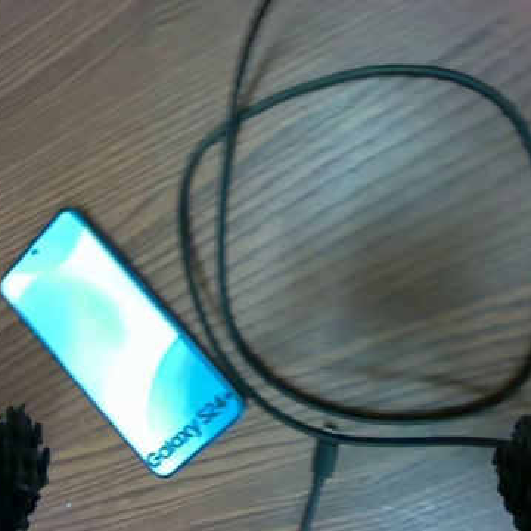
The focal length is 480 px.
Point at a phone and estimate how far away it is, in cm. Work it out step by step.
Location: (139, 366)
Opposite edges: (34, 242), (205, 445)
Size in the image = √((205 − 34)² + (445 − 242)²) = 265 px
True size ≈ 15.5 cm
Depth = focal length × true size ÷ size in the image = 480 × 15.5 ÷ 265 = 28.1 cm
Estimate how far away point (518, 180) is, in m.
0.232
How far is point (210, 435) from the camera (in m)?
0.270
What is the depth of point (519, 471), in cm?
9.1
